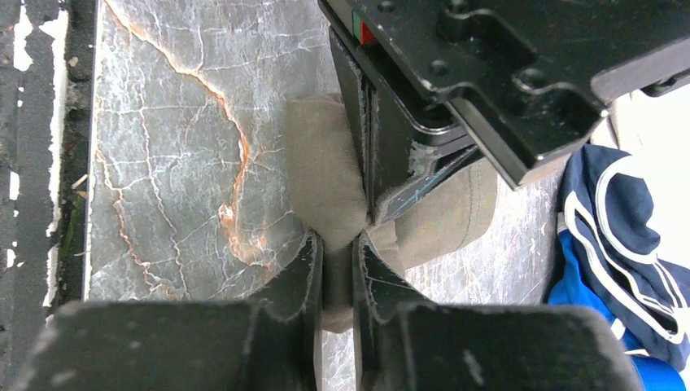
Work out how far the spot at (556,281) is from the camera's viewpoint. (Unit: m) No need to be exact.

~0.37 m

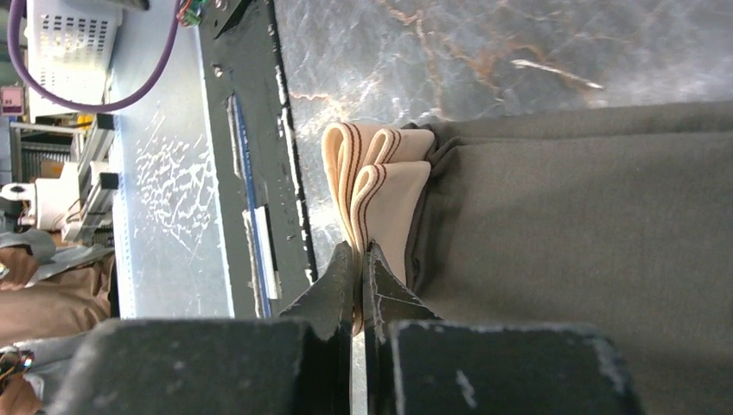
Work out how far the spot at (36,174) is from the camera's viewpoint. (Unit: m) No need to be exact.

~2.68 m

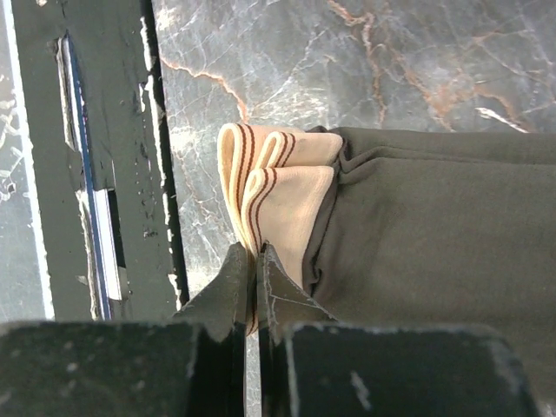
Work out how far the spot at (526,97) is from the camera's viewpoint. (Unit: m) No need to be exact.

~0.14 m

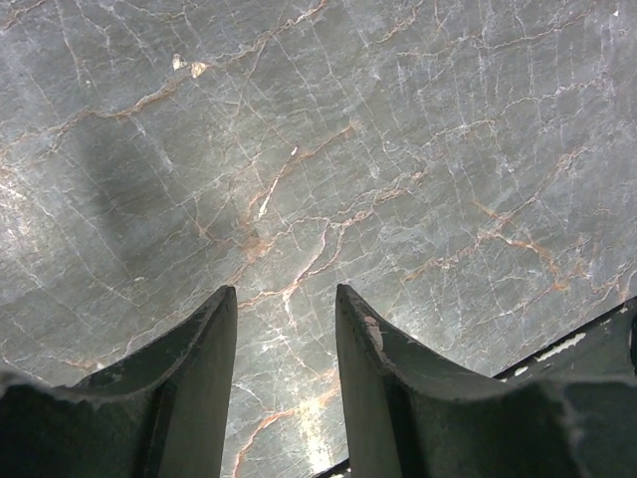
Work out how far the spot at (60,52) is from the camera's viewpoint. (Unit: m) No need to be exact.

~0.13 m

